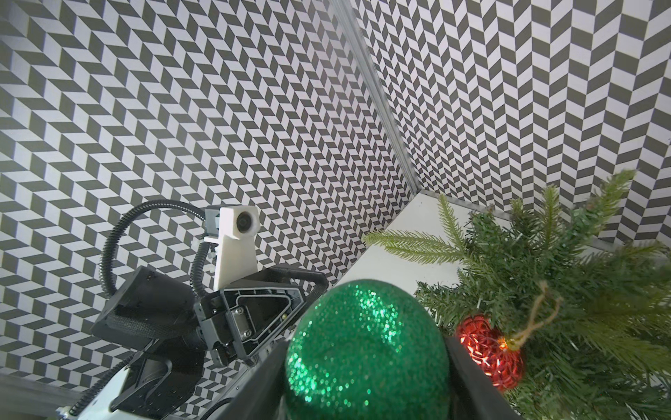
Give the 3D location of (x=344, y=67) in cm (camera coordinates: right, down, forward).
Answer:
(-0.9, -37.4, 62.6)

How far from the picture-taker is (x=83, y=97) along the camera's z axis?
0.406m

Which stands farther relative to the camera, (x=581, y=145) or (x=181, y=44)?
(x=181, y=44)

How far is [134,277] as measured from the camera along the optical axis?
0.755 feet

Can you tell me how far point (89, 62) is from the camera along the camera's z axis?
0.399 meters

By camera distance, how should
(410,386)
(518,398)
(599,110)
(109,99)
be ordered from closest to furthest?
(410,386) < (518,398) < (599,110) < (109,99)

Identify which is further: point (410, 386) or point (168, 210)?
point (168, 210)

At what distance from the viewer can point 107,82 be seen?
418 mm

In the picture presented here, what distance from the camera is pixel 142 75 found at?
1.443 ft

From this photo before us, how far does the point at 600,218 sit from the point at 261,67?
614 millimetres

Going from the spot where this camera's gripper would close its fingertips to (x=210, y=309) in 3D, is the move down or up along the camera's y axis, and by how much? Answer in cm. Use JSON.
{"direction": "down", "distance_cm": 2.6}

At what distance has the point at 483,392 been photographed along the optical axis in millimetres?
67

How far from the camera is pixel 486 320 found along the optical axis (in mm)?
196

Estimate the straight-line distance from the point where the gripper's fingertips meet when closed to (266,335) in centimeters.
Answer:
14.0

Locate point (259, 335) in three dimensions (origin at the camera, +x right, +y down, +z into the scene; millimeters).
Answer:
(-77, 97, 204)

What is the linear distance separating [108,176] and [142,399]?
577mm

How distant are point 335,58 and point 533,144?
19.23 inches

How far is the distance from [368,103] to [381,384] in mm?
732

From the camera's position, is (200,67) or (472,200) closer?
(200,67)

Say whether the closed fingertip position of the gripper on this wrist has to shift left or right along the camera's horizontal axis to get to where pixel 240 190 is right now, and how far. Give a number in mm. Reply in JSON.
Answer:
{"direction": "left", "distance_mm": 265}

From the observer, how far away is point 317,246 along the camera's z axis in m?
0.739

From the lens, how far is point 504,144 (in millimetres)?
488

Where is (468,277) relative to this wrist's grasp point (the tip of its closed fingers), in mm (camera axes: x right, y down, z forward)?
(115, 3, 130)

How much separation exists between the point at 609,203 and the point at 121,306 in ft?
1.385

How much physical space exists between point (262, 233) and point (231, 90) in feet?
1.078

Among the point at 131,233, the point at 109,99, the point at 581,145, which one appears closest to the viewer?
the point at 581,145

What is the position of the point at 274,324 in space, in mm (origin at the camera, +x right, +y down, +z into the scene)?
(-65, 89, 207)
